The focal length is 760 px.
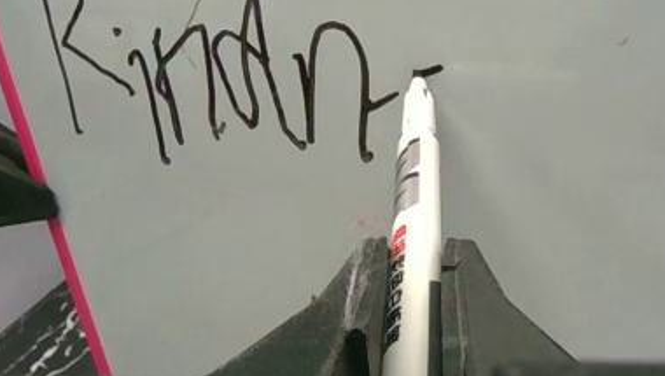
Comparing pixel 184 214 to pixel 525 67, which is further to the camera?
pixel 184 214

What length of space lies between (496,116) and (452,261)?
0.277ft

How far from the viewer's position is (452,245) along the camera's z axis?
13.5 cm

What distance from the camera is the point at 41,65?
10.58 inches

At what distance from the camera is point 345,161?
8.93 inches

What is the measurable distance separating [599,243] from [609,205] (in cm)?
1.2

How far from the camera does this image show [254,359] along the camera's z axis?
0.09 meters

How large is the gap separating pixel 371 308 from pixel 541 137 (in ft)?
0.34

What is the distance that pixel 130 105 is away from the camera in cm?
25.7

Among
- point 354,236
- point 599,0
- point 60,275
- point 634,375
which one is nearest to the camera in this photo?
point 634,375

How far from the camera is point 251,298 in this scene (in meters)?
0.26

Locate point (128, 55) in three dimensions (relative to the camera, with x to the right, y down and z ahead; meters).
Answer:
(-0.063, -0.042, 0.250)

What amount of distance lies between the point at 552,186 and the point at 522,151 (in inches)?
0.49

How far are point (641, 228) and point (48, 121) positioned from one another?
200 mm

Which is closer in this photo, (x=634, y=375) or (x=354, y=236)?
(x=634, y=375)

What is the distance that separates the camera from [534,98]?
191mm

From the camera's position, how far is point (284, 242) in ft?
0.82

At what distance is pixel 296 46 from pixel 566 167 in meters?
0.08

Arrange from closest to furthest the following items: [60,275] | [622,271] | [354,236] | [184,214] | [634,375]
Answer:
[634,375] → [622,271] → [354,236] → [184,214] → [60,275]

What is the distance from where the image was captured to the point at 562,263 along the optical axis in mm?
206

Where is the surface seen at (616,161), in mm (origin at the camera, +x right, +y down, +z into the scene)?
(73, -7, 187)

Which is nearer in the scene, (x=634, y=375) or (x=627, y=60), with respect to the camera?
(x=634, y=375)

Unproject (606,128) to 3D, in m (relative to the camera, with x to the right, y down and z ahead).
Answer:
(0.070, -0.015, 0.185)
